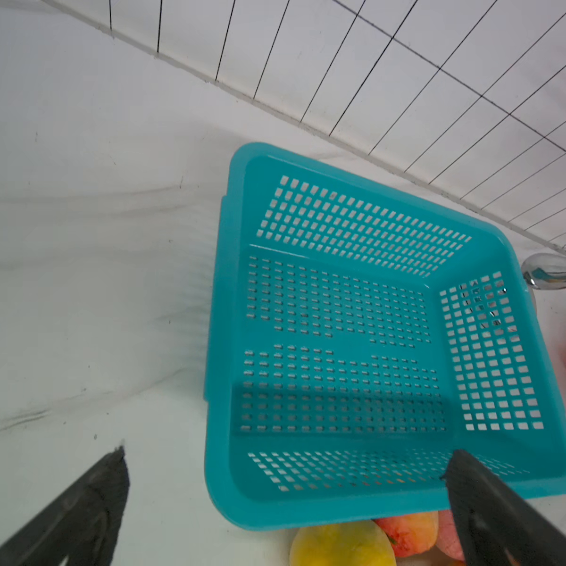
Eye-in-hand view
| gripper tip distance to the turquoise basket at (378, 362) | 30 centimetres |
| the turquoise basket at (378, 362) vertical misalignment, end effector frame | down by 15 centimetres |
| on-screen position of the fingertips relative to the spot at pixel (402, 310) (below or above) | below |
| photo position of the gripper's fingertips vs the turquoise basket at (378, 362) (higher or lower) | lower |
